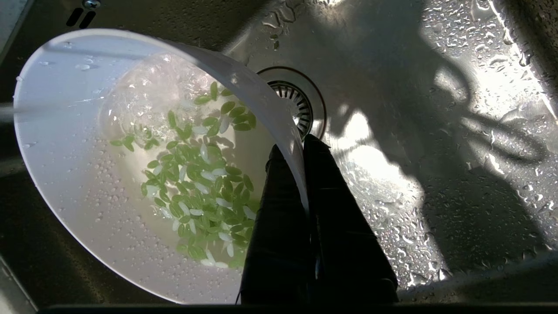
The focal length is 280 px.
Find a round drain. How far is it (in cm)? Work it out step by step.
Position in the image: (293, 86)
Edges: (278, 67), (322, 133)
Size in the image = √((322 − 278)² + (133 − 67)²) = 79 px
True size ≈ 8.8 cm
Depth = focal length × true size / size in the image = 280 × 8.8 / 79 = 31.2 cm
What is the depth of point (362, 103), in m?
0.284
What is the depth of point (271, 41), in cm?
29.6
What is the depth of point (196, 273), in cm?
17.2
